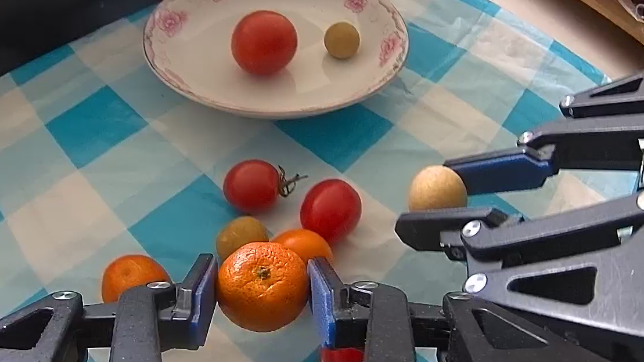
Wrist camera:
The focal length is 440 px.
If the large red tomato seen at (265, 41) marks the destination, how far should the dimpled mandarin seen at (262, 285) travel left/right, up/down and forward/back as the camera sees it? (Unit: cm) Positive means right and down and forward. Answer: (+0.1, -11.2, +12.8)
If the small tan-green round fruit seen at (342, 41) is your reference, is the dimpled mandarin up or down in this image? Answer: down
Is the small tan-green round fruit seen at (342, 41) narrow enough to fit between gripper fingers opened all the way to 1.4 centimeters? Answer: No
